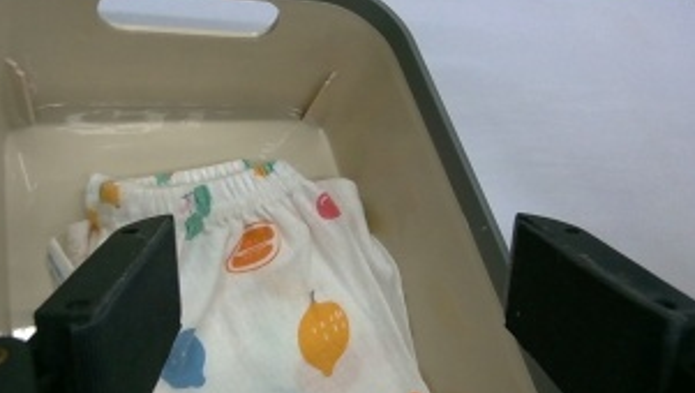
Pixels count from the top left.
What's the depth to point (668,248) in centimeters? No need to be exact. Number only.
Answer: 41
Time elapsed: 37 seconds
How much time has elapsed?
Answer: 37 seconds
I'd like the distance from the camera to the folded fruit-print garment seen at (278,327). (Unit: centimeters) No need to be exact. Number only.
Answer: 23
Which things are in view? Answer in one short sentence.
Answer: A fruit-print garment, a plastic bin, a pale surface and two gripper jaws are in view.
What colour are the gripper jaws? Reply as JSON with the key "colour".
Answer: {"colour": "black"}
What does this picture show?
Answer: A white garment with a colourful fruit print lies in a beige plastic bin on a white surface, with two black gripper jaws in the foreground.
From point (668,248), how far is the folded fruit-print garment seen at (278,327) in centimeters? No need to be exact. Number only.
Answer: 34
